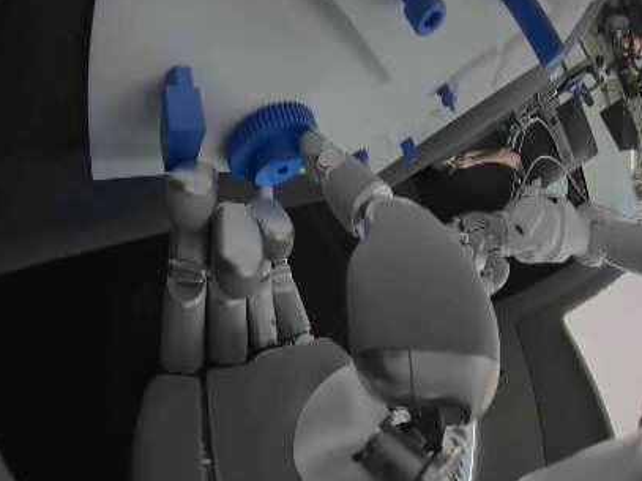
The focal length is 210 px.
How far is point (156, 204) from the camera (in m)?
0.15
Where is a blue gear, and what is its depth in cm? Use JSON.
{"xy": [264, 149], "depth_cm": 11.2}
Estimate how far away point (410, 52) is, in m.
0.10
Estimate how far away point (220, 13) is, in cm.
5.2
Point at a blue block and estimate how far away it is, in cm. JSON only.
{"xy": [182, 123], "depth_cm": 5.3}
